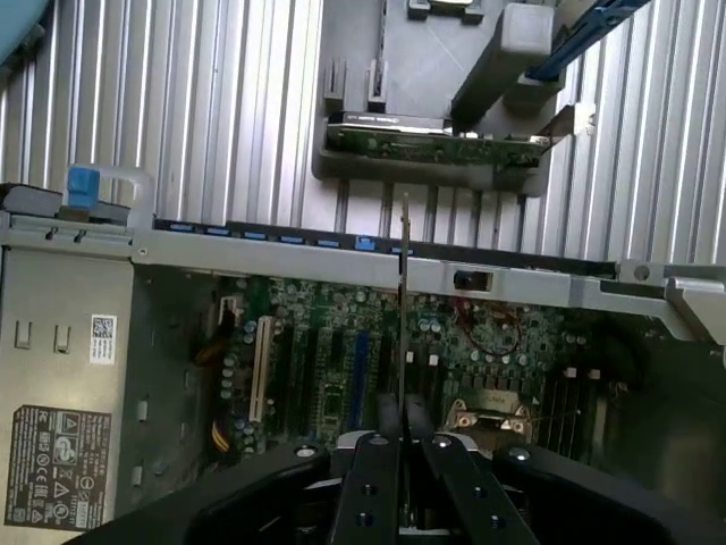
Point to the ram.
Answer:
[404,307]

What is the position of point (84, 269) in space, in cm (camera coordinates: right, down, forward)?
(-14.1, -0.4, 22.5)

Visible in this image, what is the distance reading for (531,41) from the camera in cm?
24.7

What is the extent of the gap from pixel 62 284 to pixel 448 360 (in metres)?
0.28

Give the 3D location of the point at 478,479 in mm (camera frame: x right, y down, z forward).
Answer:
(23, 41, 90)

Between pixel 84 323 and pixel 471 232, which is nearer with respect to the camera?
pixel 84 323

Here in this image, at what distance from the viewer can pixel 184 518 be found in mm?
76

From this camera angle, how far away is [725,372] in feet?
0.83

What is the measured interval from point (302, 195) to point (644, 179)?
307 millimetres

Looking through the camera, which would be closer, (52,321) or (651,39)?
(52,321)

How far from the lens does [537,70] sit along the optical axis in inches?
13.39

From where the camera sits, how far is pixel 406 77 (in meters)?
0.38

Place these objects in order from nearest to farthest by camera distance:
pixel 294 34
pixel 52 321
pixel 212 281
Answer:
pixel 52 321, pixel 212 281, pixel 294 34

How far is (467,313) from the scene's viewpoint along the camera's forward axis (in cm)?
37.8

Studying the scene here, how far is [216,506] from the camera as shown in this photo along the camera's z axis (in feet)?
0.27

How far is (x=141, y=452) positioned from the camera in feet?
0.85

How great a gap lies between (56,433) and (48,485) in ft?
0.09

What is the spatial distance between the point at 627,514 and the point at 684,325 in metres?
0.21
